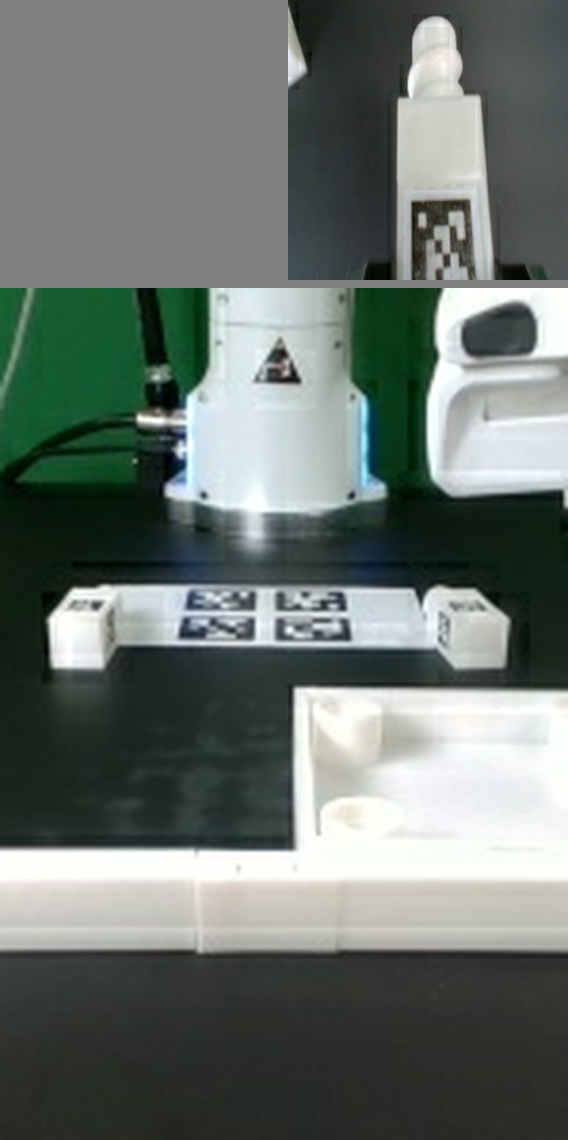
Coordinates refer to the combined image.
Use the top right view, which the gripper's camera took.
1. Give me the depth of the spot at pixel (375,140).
Looks like 16.9 cm.
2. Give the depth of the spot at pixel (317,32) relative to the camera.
16.7 cm or so.
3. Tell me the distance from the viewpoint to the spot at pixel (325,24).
Looks like 16.8 cm.
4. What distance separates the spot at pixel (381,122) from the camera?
Depth: 17.0 cm.
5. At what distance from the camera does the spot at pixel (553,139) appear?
Maybe 18.6 cm.
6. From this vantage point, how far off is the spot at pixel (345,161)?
Somewhere near 16.5 cm.
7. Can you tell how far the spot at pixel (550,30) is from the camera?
It's about 18.8 cm away.
